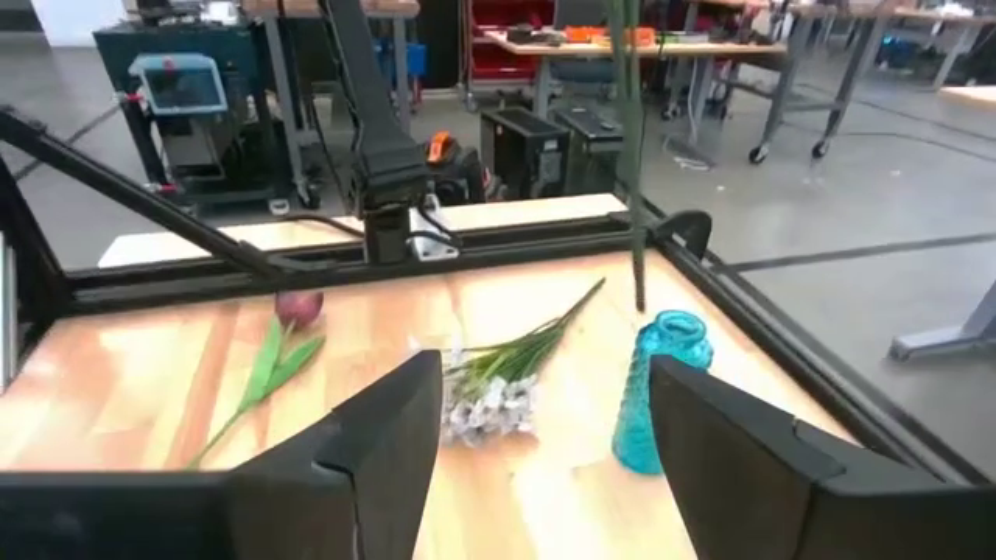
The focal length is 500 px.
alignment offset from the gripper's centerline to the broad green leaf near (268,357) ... left by 233 millimetres; down by 179 millimetres
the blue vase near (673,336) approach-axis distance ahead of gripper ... 216 millimetres
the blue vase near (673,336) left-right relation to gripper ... right
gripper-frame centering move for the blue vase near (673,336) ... right by 108 millimetres; down by 102 millimetres
